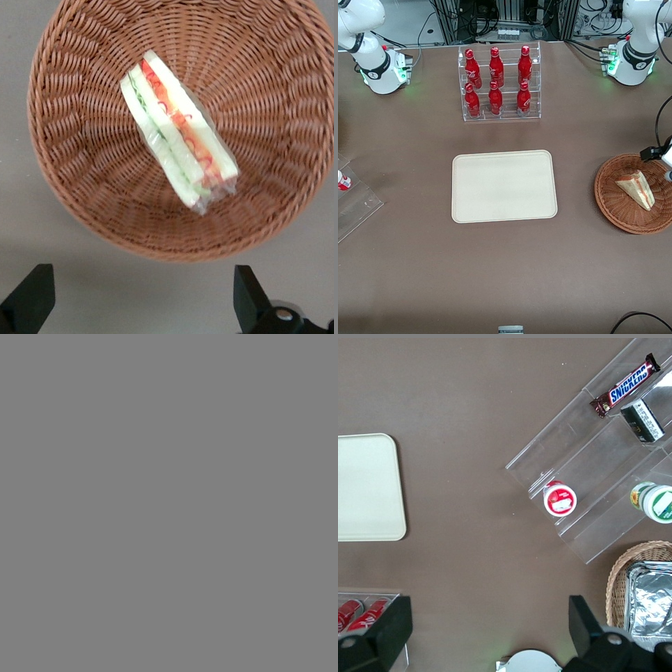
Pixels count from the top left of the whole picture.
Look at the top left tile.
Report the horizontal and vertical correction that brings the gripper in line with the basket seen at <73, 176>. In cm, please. left: 8.8 centimeters, up: 2.0 centimeters
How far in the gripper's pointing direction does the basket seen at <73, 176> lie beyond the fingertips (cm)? 16.5 centimeters
